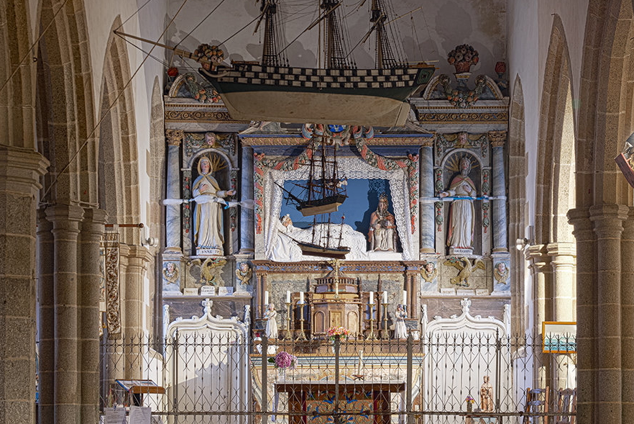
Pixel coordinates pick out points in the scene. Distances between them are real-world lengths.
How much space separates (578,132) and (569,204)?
3.15 m

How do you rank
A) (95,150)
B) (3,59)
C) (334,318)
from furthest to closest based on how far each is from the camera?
(334,318) > (95,150) > (3,59)

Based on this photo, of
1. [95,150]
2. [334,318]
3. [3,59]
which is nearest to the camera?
[3,59]

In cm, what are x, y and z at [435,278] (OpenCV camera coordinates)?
(196, 110, 1998)

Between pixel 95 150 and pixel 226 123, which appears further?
pixel 226 123

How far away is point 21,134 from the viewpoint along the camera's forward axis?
10648 millimetres

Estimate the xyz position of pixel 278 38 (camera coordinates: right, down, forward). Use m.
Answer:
(-0.66, -2.99, 20.76)

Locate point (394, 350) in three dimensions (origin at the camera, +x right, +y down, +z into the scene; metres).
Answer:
(1.22, 2.19, 19.13)

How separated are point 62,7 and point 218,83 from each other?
201 centimetres

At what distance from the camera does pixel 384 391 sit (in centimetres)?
1469

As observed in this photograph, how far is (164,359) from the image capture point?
1954 centimetres

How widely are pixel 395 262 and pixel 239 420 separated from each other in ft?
11.7

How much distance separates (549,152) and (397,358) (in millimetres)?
4374

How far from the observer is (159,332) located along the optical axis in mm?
19635

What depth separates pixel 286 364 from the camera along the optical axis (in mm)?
18495

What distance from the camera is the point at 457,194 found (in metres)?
20.0

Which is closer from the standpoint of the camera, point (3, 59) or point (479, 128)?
point (3, 59)

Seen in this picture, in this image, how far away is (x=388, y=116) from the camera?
12.7 metres

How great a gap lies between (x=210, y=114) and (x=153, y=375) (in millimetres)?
4444

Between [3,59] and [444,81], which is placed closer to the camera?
[3,59]

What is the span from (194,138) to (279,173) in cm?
159

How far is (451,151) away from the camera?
20.3 m

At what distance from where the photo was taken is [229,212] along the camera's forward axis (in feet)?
66.4
